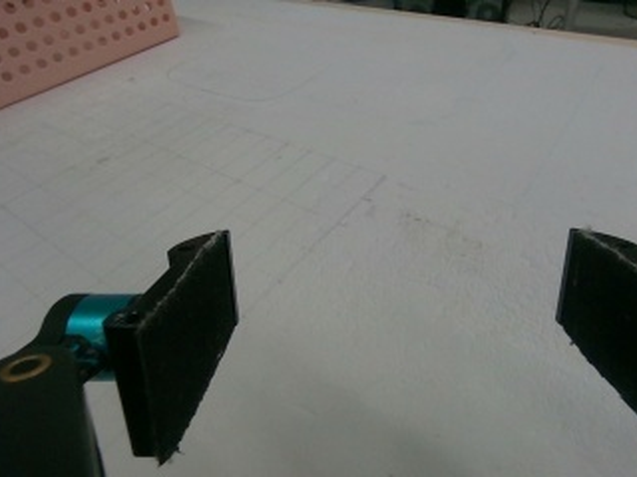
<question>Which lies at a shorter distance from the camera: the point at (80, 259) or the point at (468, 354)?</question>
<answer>point at (468, 354)</answer>
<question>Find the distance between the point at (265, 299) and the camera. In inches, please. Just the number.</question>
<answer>7.9</answer>
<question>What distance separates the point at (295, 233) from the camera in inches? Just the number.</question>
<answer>9.1</answer>
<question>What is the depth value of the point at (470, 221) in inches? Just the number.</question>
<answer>8.6</answer>
